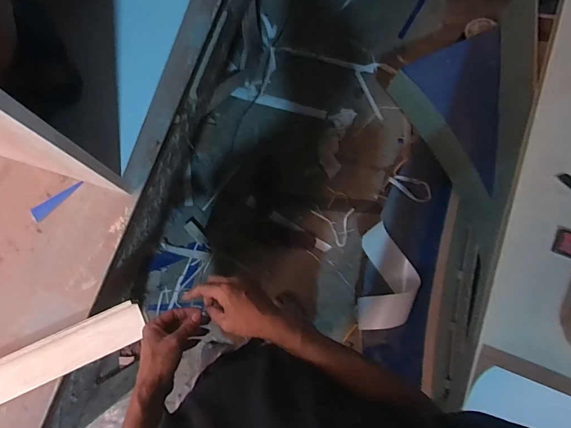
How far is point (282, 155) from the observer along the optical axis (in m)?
1.580

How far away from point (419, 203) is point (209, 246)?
2.738ft

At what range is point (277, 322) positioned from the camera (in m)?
0.546

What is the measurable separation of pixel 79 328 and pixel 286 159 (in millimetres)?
1105

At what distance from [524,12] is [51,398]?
156.7cm

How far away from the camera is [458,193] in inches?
50.72

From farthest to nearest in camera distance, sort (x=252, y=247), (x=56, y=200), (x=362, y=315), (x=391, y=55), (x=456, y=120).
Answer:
(x=391, y=55) → (x=252, y=247) → (x=362, y=315) → (x=456, y=120) → (x=56, y=200)

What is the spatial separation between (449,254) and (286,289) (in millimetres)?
605

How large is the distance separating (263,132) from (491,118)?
2.693ft

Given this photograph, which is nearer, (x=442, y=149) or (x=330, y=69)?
(x=442, y=149)

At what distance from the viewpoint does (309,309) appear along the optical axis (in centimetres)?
146.4

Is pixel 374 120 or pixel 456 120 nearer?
pixel 456 120

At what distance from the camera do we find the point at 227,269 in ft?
4.894

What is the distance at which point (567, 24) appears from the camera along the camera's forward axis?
0.698 m

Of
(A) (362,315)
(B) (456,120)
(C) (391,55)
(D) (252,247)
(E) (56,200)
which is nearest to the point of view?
(E) (56,200)

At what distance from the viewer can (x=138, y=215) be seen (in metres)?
0.843

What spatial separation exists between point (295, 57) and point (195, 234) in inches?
33.94

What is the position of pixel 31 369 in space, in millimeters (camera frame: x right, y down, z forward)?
(-446, 273, 616)

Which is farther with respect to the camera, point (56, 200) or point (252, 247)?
point (252, 247)

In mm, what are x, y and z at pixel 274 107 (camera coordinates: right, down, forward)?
(-51, -451, 1572)

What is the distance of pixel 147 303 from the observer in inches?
56.41

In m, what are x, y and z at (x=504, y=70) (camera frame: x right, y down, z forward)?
(0.725, -0.478, 1.289)

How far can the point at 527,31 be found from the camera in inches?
45.18
